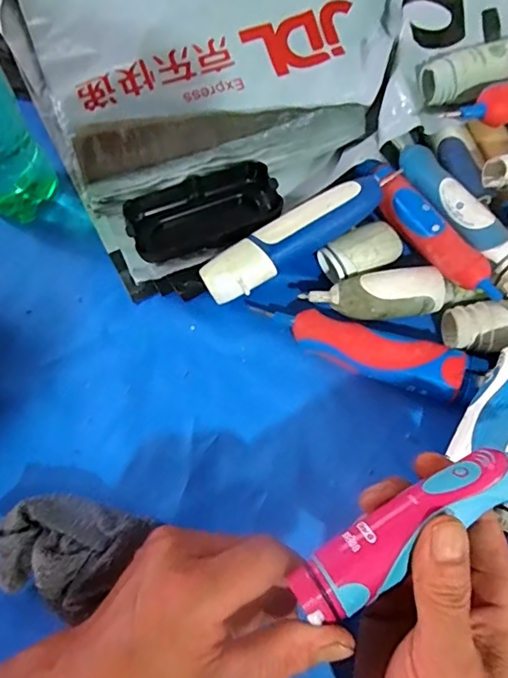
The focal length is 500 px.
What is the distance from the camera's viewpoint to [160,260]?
36.2cm

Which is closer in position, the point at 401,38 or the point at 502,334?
the point at 502,334

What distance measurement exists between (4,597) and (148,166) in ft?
1.026

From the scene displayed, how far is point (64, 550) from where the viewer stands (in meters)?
0.284

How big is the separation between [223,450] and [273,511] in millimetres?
50

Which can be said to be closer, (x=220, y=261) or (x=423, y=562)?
(x=423, y=562)

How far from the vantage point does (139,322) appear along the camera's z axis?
364 millimetres

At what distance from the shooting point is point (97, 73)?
16.14 inches

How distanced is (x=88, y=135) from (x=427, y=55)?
0.865 feet

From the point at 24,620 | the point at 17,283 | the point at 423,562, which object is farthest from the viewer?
the point at 17,283

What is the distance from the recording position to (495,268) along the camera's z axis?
1.088ft

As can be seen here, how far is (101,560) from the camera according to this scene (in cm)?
28.5

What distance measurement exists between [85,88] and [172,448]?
11.52 inches

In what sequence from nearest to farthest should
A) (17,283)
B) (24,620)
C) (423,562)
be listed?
(423,562), (24,620), (17,283)

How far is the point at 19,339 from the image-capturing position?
36.3cm

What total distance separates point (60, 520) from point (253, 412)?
13.5cm

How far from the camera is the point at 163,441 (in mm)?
333

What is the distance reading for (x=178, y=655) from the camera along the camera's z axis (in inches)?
8.69

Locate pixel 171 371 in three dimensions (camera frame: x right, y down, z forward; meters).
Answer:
(-0.057, 0.022, 0.350)

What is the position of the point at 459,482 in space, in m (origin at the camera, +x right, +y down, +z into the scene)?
(0.099, 0.069, 0.243)

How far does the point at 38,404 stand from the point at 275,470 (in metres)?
0.167

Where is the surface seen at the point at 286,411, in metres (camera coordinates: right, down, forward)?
(0.022, 0.049, 0.344)
